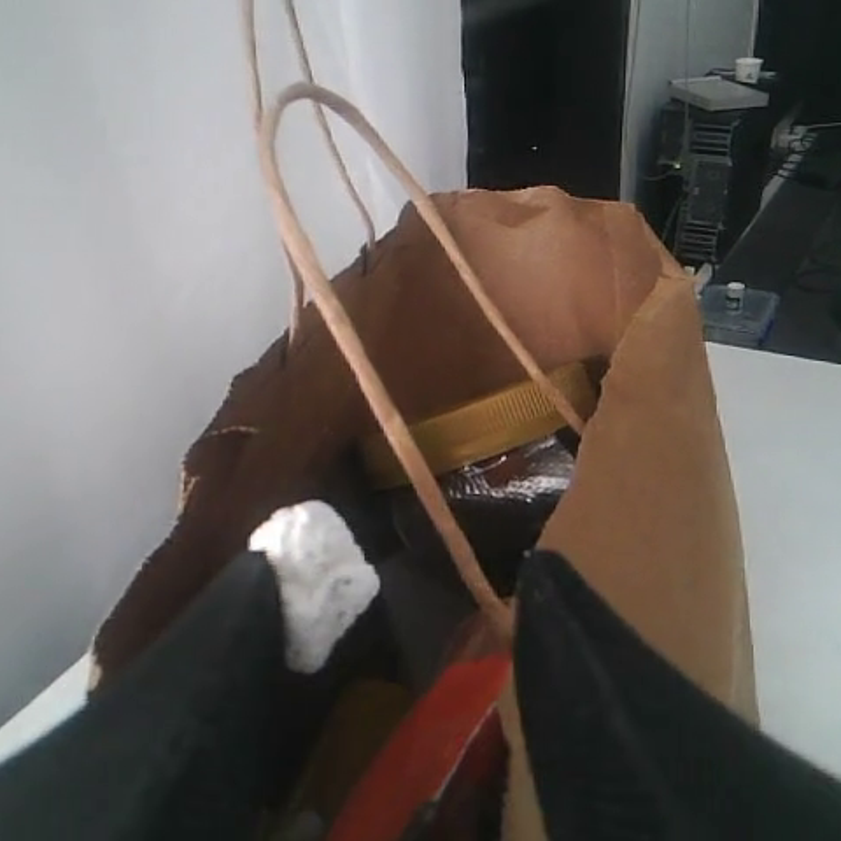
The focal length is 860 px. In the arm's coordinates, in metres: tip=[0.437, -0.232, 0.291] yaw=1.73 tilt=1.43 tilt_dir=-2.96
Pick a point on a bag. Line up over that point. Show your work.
Bag: pixel (398, 319)
Where the gripper would land: (427, 793)
Gap right in the picture ≈ -0.004 m
Gap up in the picture ≈ 0.218 m
Picture right, in the arm's axes = (cos(yaw), sin(yaw)) = (cos(1.73), sin(1.73)) = (-0.159, 0.987)
Picture up, in the arm's axes = (-sin(yaw), cos(yaw)) = (-0.987, -0.159)
Move = gap right × picture right + gap up × picture up = -0.004 × (-0.159, 0.987) + 0.218 × (-0.987, -0.159) = (-0.215, -0.039) m
Goal = tip + move = (0.437, -0.232) + (-0.215, -0.039) = (0.222, -0.271) m
Distance to move = √((-0.215)² + (-0.039)²) = 0.219 m
Lined up to begin with (within 0.02 m)? 0.219 ≥ 0.02, so no
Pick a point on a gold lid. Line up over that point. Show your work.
Gold lid: pixel (515, 416)
Where the gripper would land: (427, 793)
Gap right in the picture ≈ 0.034 m
Gap up in the picture ≈ 0.166 m
Picture right, in the arm's axes = (cos(yaw), sin(yaw)) = (cos(1.73), sin(1.73)) = (-0.159, 0.987)
Picture up, in the arm's axes = (-sin(yaw), cos(yaw)) = (-0.987, -0.159)
Move = gap right × picture right + gap up × picture up = 0.034 × (-0.159, 0.987) + 0.166 × (-0.987, -0.159) = (-0.169, 0.007) m
Goal = tip + move = (0.437, -0.232) + (-0.169, 0.007) = (0.268, -0.225) m
Distance to move = √((-0.169)² + 0.007²) = 0.169 m
Lined up to begin with (within 0.02 m)? 0.169 ≥ 0.02, so no
